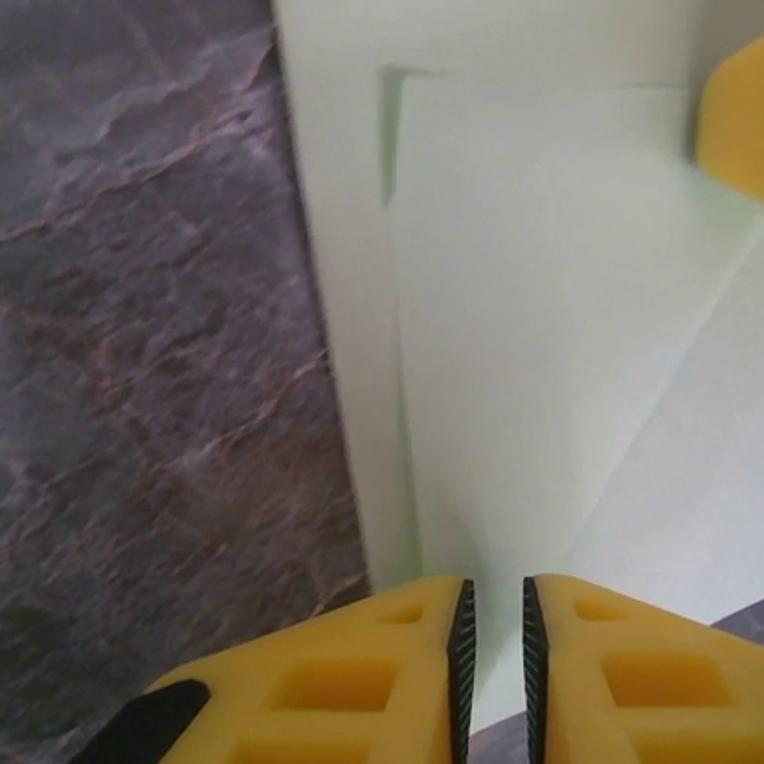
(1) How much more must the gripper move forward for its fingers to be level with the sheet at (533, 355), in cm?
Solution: 2.3
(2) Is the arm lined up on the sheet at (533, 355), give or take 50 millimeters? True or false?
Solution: True.
